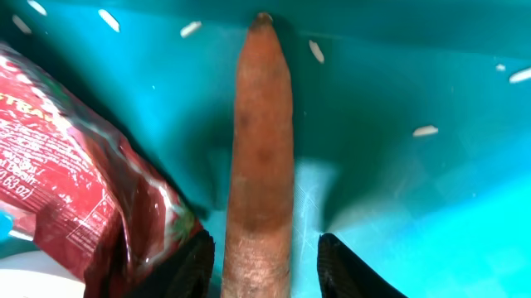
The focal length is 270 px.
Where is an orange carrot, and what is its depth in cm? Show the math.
Location: (260, 199)
Edge pixels: (233, 155), (293, 157)
Apparent span = √((293 − 233)² + (157 − 155)²) = 60 px
Physical span ≈ 1.9 cm
Distance from the camera = focal length × physical span ÷ apparent span = 270 × 1.9 ÷ 60 = 8.6 cm
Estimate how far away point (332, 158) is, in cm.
9.2
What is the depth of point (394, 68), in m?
0.08
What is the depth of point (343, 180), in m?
0.10
